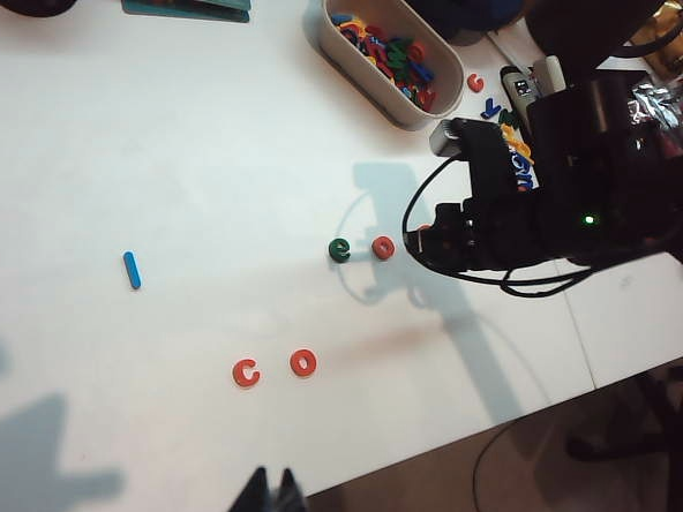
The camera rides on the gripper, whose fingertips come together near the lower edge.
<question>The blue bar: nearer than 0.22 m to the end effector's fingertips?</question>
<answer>no</answer>
